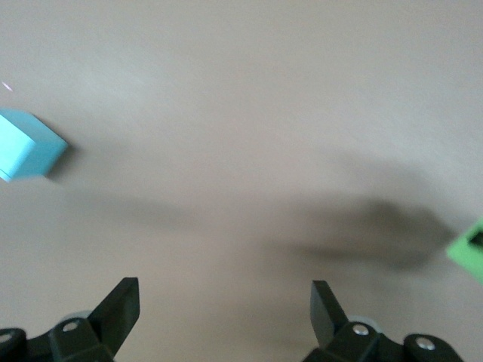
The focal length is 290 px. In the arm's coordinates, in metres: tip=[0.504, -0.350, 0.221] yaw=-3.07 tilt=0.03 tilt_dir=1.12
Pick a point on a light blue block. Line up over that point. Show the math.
Light blue block: pixel (26, 147)
Where the gripper would land: (239, 211)
Offset right in the picture ≈ -0.237 m
Offset up in the picture ≈ 0.088 m
Picture right, in the arm's axes = (cos(yaw), sin(yaw)) = (cos(-3.07), sin(-3.07)) = (-0.997, -0.072)
Picture up, in the arm's axes = (-sin(yaw), cos(yaw)) = (0.072, -0.997)
Move = offset right × picture right + offset up × picture up = -0.237 × (-0.997, -0.072) + 0.088 × (0.072, -0.997) = (0.243, -0.071) m
Target = tip + move = (0.504, -0.350) + (0.243, -0.071) = (0.747, -0.421) m
Distance to move = √(0.243² + (-0.071)²) = 0.253 m
Lined up to begin with (within 0.02 m)? 0.253 ≥ 0.02, so no
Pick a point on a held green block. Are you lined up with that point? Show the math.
Held green block: pixel (468, 250)
Where the gripper would land: (239, 211)
Offset right in the picture ≈ 0.207 m
Offset up in the picture ≈ -0.010 m
Picture right, in the arm's axes = (cos(yaw), sin(yaw)) = (cos(-3.07), sin(-3.07)) = (-0.997, -0.072)
Picture up, in the arm's axes = (-sin(yaw), cos(yaw)) = (0.072, -0.997)
Move = offset right × picture right + offset up × picture up = 0.207 × (-0.997, -0.072) + (-0.010) × (0.072, -0.997) = (-0.207, -0.005) m
Target = tip + move = (0.504, -0.350) + (-0.207, -0.005) = (0.297, -0.355) m
Distance to move = √((-0.207)² + (-0.005)²) = 0.207 m
Lined up (within 0.02 m)? 0.207 ≥ 0.02, so no
